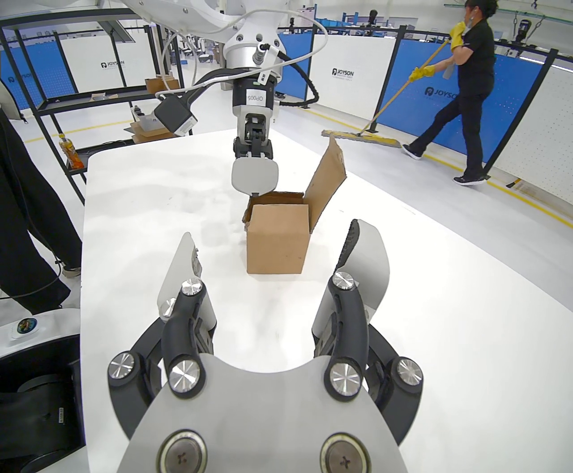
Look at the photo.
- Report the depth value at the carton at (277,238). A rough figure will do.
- The carton at (277,238) sits about 10 in away.
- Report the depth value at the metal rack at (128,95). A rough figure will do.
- The metal rack at (128,95) sits about 47 in away.
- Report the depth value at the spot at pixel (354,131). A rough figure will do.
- The spot at pixel (354,131) sits about 106 in away.
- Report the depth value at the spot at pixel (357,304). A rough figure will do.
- The spot at pixel (357,304) sits about 3 in away.
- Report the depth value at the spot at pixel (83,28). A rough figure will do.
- The spot at pixel (83,28) sits about 107 in away.
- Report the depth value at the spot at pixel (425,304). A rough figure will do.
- The spot at pixel (425,304) sits about 11 in away.
